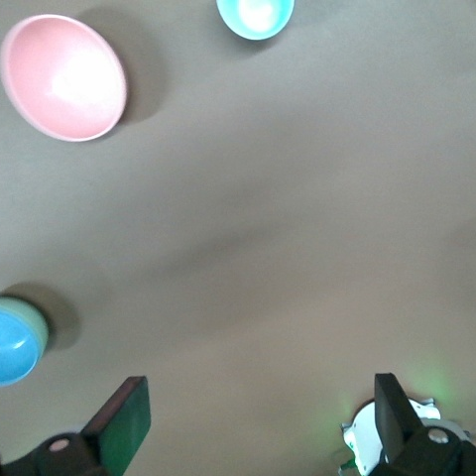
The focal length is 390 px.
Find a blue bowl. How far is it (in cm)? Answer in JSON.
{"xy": [7, 327], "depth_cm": 61.1}
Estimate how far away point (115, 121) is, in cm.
47.2
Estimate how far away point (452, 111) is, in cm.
50.3
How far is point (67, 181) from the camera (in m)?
0.544
